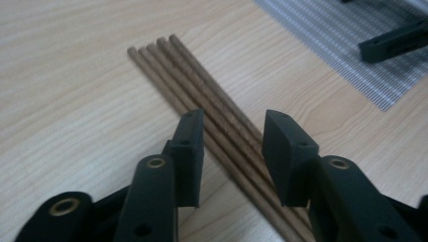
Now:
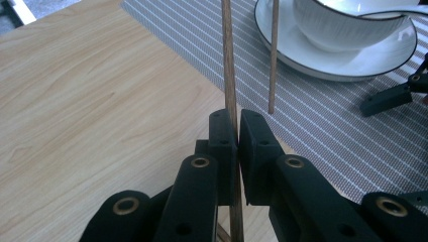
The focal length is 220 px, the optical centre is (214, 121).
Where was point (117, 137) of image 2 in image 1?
out of view
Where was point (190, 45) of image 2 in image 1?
out of view
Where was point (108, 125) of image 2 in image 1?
out of view
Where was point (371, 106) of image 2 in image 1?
moved
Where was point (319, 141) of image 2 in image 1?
[295, 13]
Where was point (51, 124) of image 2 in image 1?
out of view
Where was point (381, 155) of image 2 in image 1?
[350, 30]
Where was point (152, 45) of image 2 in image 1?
out of view
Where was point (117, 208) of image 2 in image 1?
on the gripper
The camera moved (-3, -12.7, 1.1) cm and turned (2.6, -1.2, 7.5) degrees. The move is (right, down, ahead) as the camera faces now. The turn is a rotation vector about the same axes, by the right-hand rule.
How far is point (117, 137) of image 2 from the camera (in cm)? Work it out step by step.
Match in image 1: out of view, so can't triangulate
Estimated depth ≈ 21.3 cm
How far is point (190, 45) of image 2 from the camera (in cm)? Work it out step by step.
Match in image 1: out of view, so can't triangulate
Estimated depth ≈ 27.5 cm
